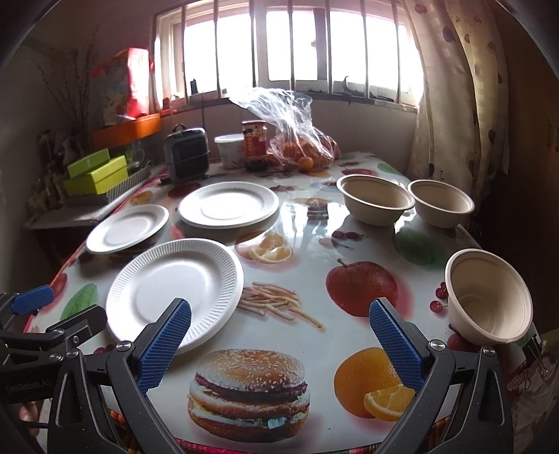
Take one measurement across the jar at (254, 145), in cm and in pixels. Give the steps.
Real size: about 5.6 cm
Edges: (244, 146), (266, 145)
Size in pixels = sqrt((266 - 244)^2 + (146 - 145)^2) = 22 px
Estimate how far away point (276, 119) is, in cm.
53.9
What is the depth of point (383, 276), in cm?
23.1
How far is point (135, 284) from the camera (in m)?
0.227
